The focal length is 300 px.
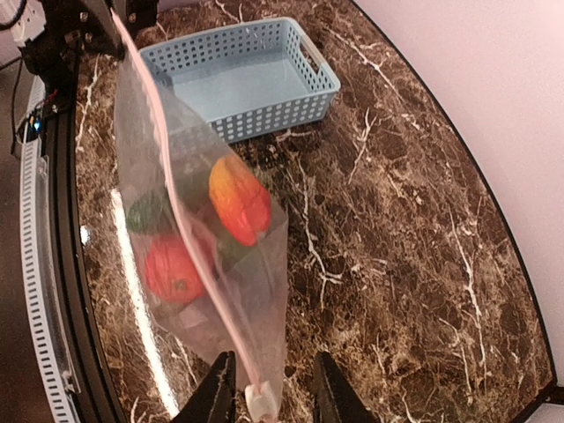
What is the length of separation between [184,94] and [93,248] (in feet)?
0.991

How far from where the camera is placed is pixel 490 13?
0.351 meters

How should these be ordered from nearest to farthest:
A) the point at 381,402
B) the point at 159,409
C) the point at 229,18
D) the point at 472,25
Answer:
1. the point at 159,409
2. the point at 381,402
3. the point at 472,25
4. the point at 229,18

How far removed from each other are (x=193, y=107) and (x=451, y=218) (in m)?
0.477

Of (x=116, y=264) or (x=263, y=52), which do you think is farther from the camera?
(x=263, y=52)

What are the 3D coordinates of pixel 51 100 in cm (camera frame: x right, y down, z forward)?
(-45.7, -23.0, 47.5)

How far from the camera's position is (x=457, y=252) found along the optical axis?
42.8 centimetres

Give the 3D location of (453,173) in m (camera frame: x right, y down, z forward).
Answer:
(0.327, -0.071, 0.480)

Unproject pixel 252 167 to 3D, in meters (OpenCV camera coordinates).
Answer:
(-0.032, -0.067, 0.455)

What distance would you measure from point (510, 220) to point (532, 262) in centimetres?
9.5

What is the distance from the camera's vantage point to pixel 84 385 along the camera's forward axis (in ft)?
1.049

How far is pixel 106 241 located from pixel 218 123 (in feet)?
0.776

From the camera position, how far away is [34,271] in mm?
367

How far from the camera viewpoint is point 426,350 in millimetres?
373

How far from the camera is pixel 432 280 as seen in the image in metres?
0.410

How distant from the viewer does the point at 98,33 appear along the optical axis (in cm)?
18.3

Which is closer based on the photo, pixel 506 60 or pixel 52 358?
pixel 52 358

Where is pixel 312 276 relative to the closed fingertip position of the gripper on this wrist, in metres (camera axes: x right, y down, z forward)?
(0.052, 0.035, 0.310)

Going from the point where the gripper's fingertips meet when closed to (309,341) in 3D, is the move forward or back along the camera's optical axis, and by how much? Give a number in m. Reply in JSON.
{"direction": "forward", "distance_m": 0.278}

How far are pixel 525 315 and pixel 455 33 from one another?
54.8cm

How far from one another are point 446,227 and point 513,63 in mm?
316

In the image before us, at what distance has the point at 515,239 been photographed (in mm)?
461

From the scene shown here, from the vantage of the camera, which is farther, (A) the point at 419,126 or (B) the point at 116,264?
(A) the point at 419,126

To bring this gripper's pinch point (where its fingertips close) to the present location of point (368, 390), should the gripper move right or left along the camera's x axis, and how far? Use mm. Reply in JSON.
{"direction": "right", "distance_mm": 130}

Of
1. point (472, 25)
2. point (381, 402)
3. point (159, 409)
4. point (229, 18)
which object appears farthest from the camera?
point (229, 18)

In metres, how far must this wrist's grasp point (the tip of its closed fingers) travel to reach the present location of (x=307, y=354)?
0.307

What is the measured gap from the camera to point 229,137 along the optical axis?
0.444 metres
